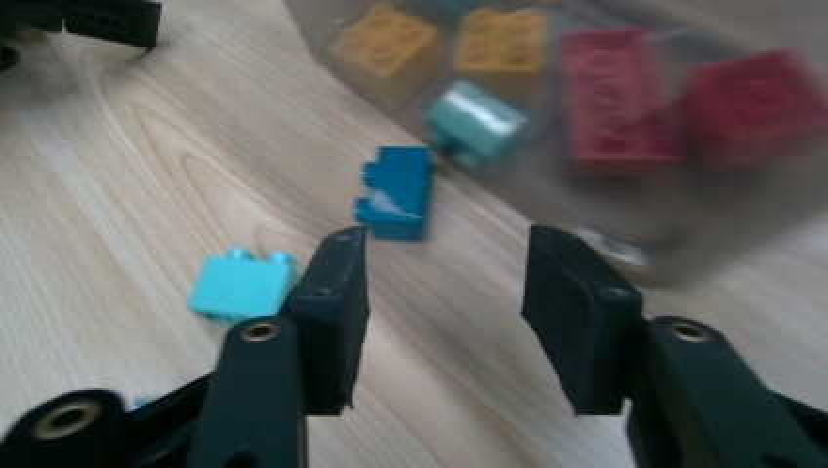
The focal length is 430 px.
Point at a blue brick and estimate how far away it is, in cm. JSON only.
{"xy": [389, 209], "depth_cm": 14.4}
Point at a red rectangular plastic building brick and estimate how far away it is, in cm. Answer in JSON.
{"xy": [750, 108], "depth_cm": 13.5}
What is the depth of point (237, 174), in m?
0.179
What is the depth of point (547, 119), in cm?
17.0
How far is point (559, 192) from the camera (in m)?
0.155
